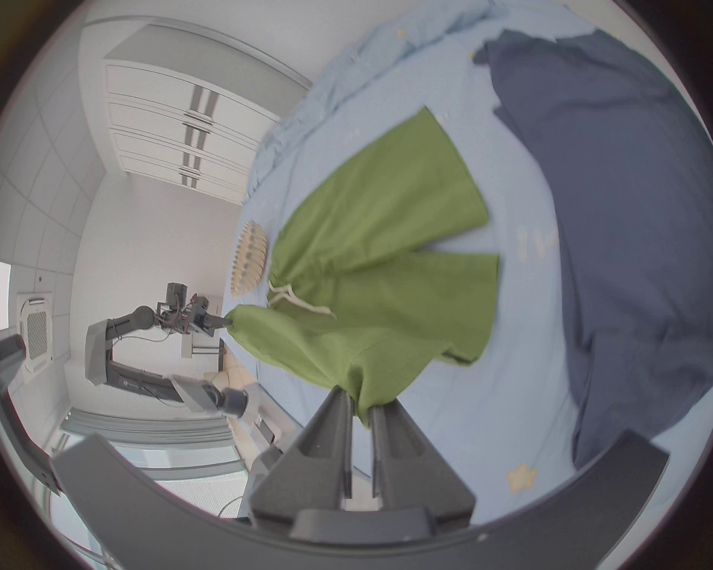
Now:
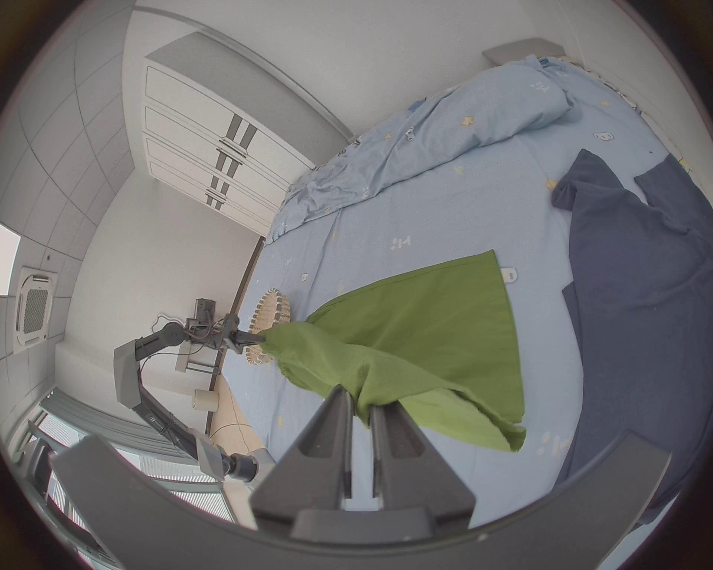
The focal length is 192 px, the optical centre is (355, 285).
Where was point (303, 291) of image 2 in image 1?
[276, 216]
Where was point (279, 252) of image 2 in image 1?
[254, 201]
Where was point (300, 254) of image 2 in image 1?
[272, 191]
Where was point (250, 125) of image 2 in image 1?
[211, 92]
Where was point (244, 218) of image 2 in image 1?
[222, 190]
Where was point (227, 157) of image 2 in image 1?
[194, 129]
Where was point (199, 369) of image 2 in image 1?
[205, 352]
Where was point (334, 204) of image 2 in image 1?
[297, 137]
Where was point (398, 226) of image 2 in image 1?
[349, 126]
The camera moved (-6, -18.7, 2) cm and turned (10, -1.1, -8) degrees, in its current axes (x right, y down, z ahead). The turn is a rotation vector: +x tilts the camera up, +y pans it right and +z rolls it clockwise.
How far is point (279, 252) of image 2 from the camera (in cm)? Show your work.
Match in image 1: (254, 201)
Lens distortion: too large to triangulate
Estimated depth ≈ 103.8 cm
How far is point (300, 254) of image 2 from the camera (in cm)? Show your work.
Match in image 1: (272, 191)
Lens distortion: too large to triangulate
Estimated depth ≈ 79.9 cm
